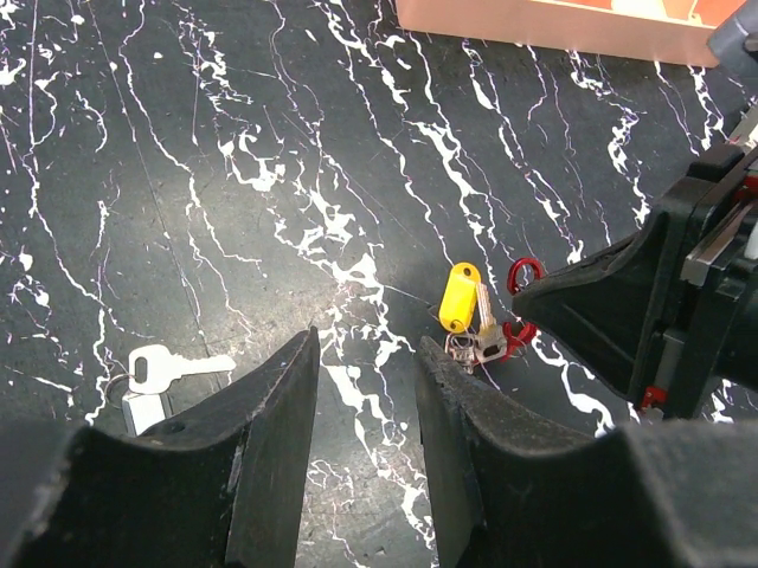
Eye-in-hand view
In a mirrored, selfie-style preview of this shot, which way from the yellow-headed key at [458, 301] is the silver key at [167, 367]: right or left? right
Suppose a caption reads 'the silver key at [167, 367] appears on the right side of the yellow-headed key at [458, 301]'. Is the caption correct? no
